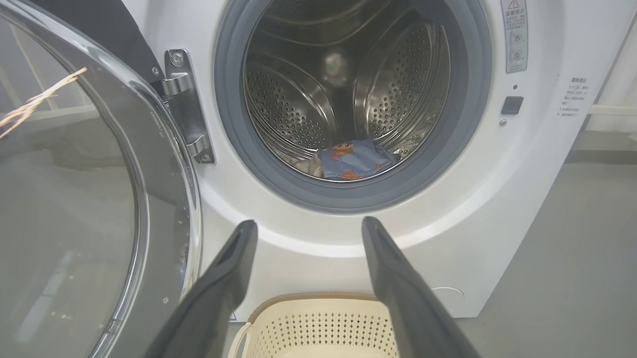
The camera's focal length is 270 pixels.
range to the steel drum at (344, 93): 0.642 meters
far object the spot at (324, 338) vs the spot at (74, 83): the spot at (324, 338)
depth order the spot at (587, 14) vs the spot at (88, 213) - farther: the spot at (587, 14)
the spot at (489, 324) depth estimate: 0.533 meters
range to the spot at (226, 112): 0.321 meters
